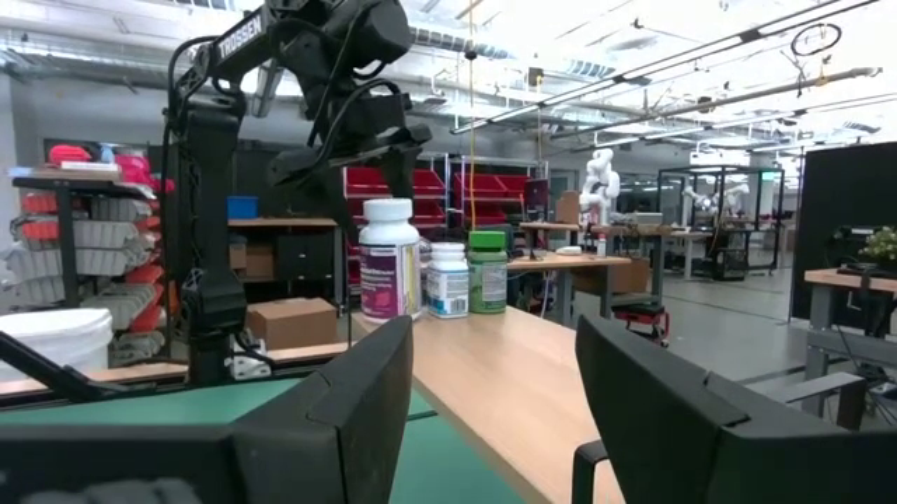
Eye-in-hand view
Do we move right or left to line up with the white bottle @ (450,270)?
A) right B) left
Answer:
B)
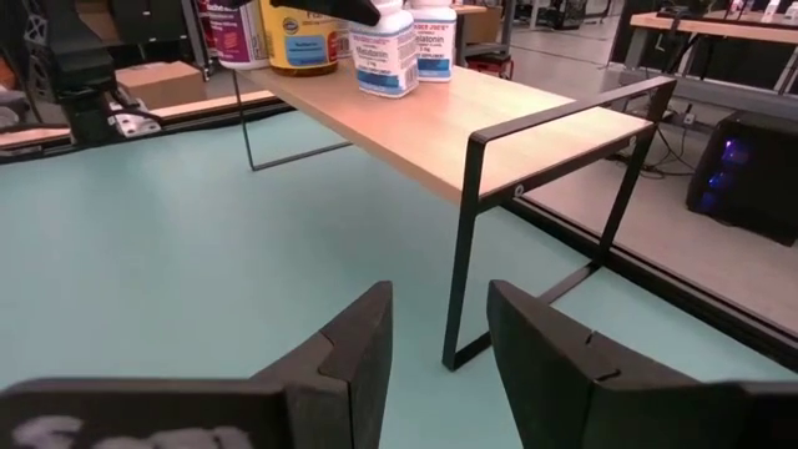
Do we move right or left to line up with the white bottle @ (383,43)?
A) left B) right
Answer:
A)
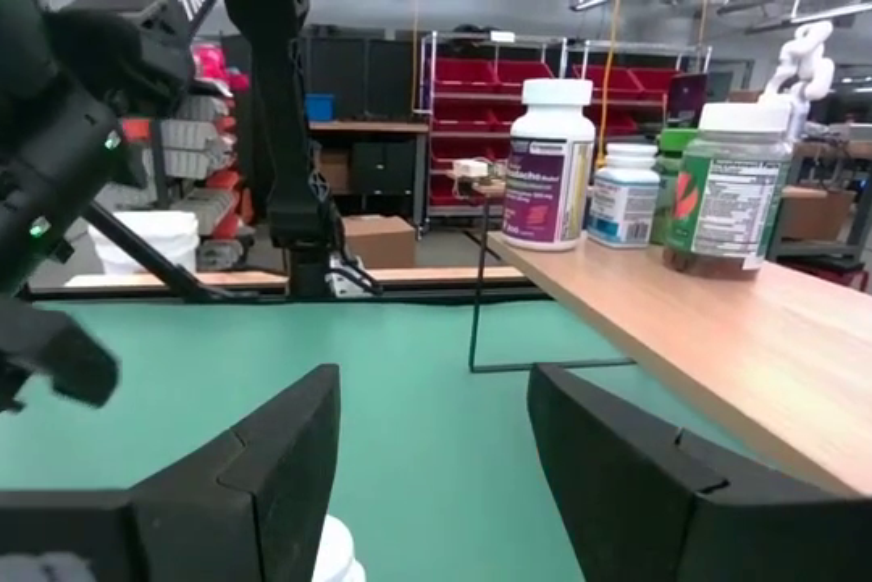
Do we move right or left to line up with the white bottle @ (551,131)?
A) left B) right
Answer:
B)
